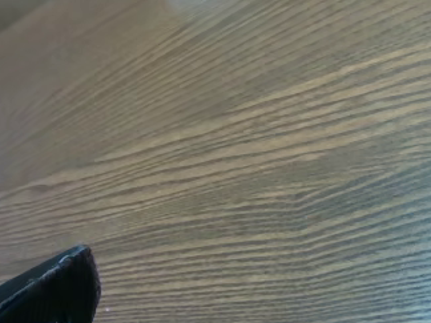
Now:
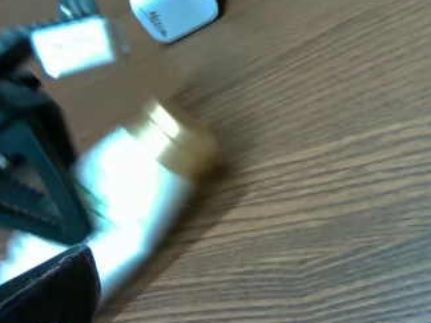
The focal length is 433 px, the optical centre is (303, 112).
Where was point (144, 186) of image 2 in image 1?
moved
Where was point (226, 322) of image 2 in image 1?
[224, 257]
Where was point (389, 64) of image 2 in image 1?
out of view
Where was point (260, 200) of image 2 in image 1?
[256, 136]
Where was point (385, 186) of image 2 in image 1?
[385, 115]
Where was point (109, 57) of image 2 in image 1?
moved
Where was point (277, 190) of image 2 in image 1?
[273, 125]
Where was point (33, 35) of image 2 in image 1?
moved
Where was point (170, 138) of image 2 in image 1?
moved
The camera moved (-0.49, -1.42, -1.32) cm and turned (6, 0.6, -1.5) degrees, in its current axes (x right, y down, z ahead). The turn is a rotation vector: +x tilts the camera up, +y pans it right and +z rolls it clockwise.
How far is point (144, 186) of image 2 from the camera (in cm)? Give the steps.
Same point in image 1: it moved, so can't triangulate
Estimated depth ≈ 25.4 cm
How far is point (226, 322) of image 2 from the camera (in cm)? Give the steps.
Same point in image 1: (224, 257)
Lens distortion: small
Corrected for the turn = (224, 257) rotated by (-6, -0.6, 1.5) degrees = (211, 308)
Parallax in x = 211 − 226 = -15 px
Pixels from centre = 211 − 303 = -92 px
Depth = (focal length × move right − pixels from centre × move ahead) / parallax = (433 × (-0.49) − (-92) × (-1.32)) / (-15) = (-212.17 − 121.44) / (-15) = -333.61 / (-15) = 22.2 cm
